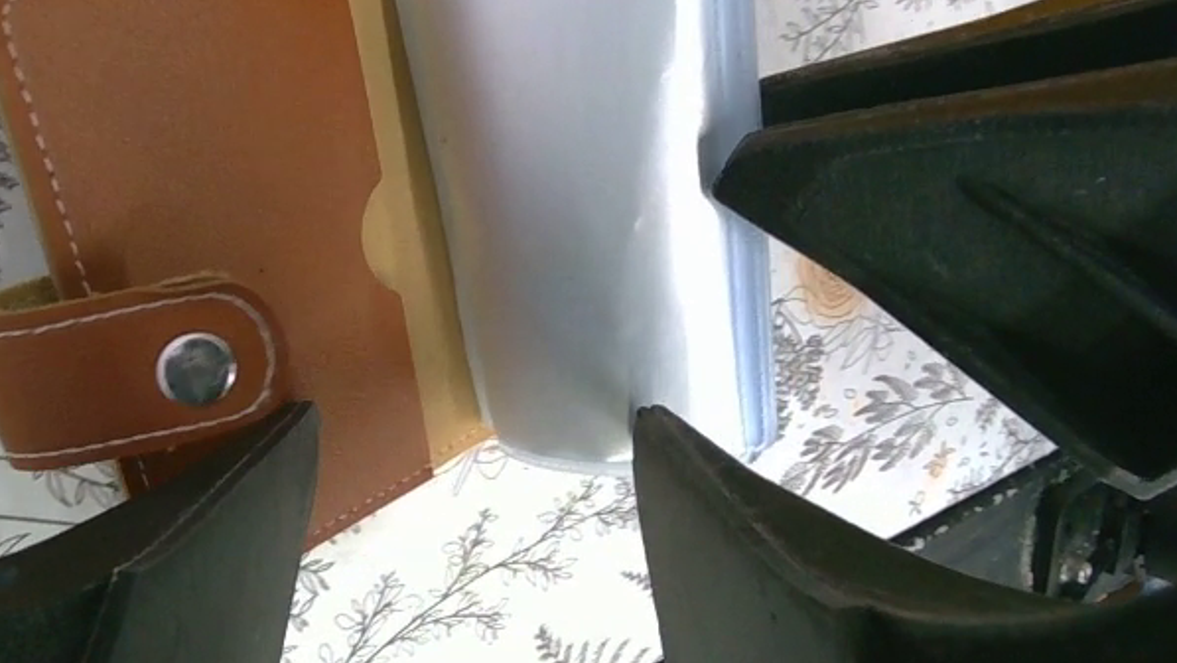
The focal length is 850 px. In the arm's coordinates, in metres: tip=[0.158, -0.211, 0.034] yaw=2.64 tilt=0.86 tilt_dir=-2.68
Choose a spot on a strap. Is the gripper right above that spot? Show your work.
Strap: at (69, 358)
Where the gripper would land: (433, 397)
Offset right in the picture ≈ -0.065 m
Offset up in the picture ≈ 0.023 m
Picture right, in the arm's axes = (cos(yaw), sin(yaw)) = (cos(2.64), sin(2.64)) = (-0.877, 0.481)
Picture up, in the arm's axes = (-sin(yaw), cos(yaw)) = (-0.481, -0.877)
Move = offset right · picture right + offset up · picture up = -0.065 · (-0.877, 0.481) + 0.023 · (-0.481, -0.877) = (0.046, -0.051) m
Goal = tip + move = (0.158, -0.211) + (0.046, -0.051) = (0.204, -0.262) m
Distance to move = √(0.046² + (-0.051)²) = 0.069 m
Lined up (within 0.02 m)? 0.069 ≥ 0.02, so no
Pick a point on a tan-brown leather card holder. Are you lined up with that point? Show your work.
Tan-brown leather card holder: at (198, 68)
Where the gripper would land: (433, 397)
Offset right in the picture ≈ -0.042 m
Offset up in the picture ≈ 0.059 m
Picture right, in the arm's axes = (cos(yaw), sin(yaw)) = (cos(2.64), sin(2.64)) = (-0.877, 0.481)
Picture up, in the arm's axes = (-sin(yaw), cos(yaw)) = (-0.481, -0.877)
Move = offset right · picture right + offset up · picture up = -0.042 · (-0.877, 0.481) + 0.059 · (-0.481, -0.877) = (0.008, -0.072) m
Goal = tip + move = (0.158, -0.211) + (0.008, -0.072) = (0.166, -0.283) m
Distance to move = √(0.008² + (-0.072)²) = 0.072 m
Lined up (within 0.02 m)? 0.072 ≥ 0.02, so no
